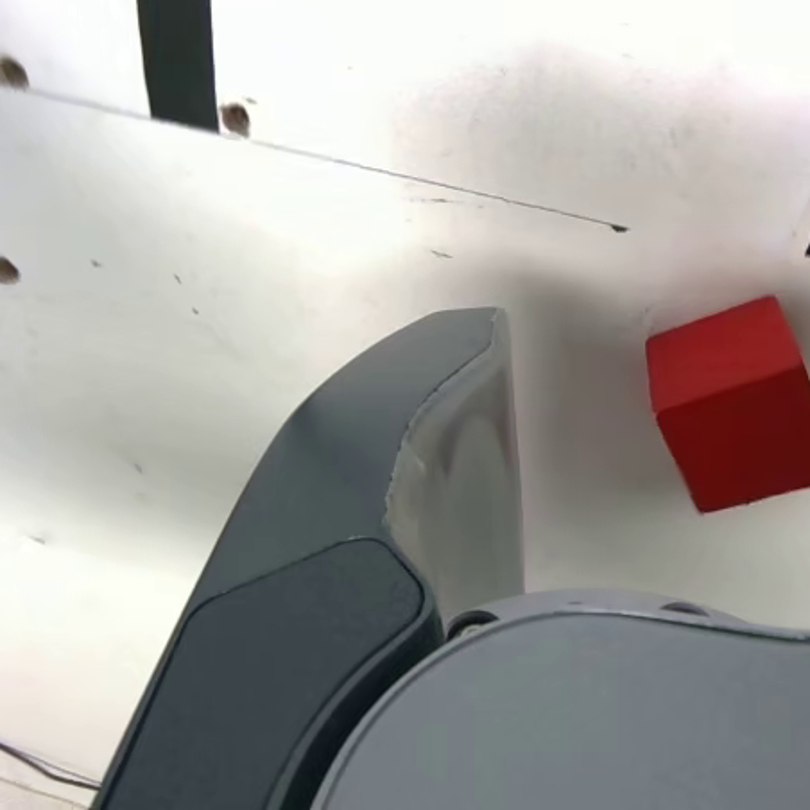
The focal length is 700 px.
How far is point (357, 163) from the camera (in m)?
0.197
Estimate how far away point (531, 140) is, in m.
0.189
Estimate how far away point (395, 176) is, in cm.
19.8
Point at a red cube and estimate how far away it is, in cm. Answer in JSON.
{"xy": [732, 396], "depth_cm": 17.9}
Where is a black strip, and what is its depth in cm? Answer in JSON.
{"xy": [171, 67], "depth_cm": 18.9}
